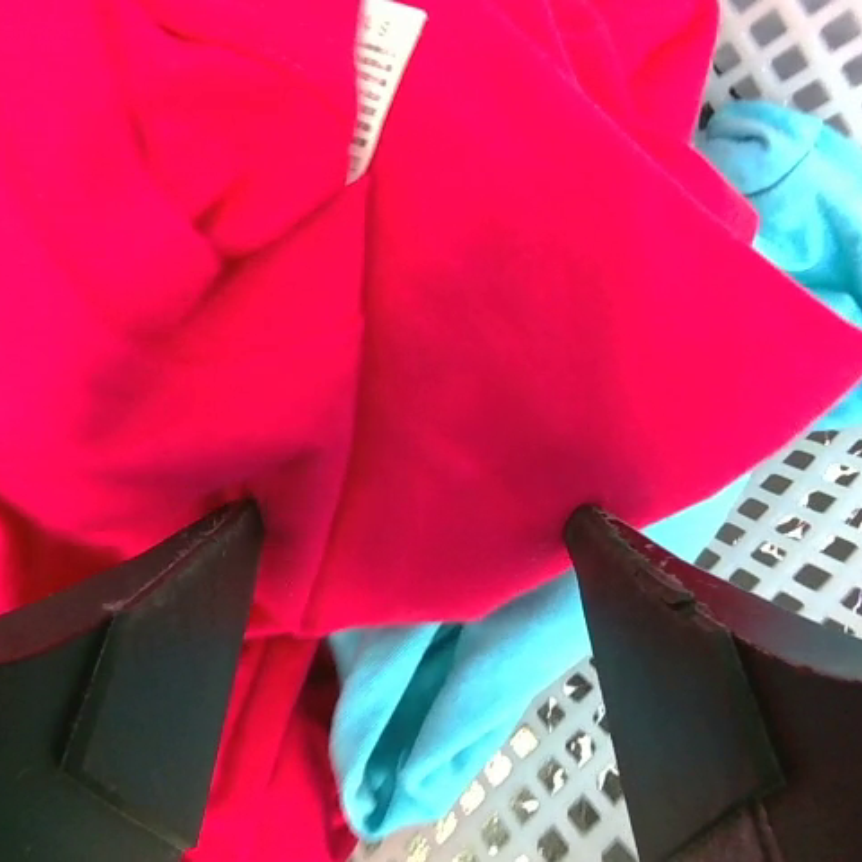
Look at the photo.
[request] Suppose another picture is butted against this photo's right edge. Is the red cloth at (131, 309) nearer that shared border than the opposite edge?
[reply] no
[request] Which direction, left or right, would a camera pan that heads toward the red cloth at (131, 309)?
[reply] left
